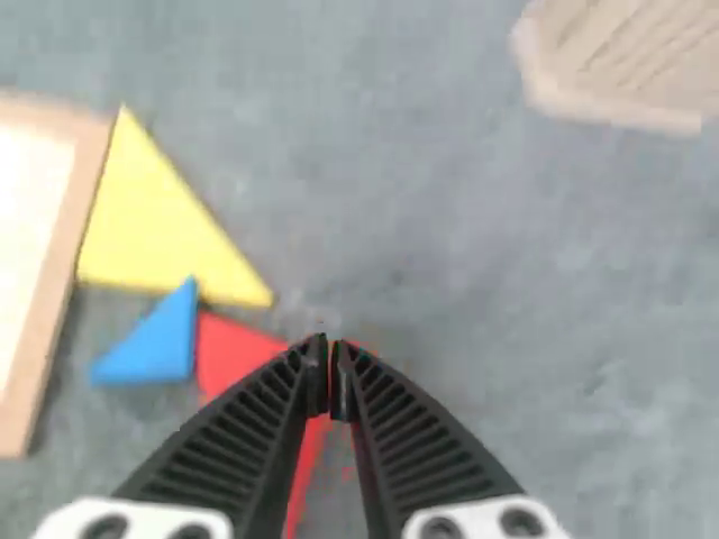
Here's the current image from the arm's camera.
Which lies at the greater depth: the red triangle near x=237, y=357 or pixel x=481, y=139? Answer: pixel x=481, y=139
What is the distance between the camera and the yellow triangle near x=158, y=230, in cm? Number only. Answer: 18.4
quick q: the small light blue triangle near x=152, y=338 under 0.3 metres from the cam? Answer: Yes.
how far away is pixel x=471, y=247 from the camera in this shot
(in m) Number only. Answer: 0.237
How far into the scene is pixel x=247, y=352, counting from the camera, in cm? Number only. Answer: 17.7
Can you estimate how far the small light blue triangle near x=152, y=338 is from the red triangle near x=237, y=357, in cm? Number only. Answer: 2.8
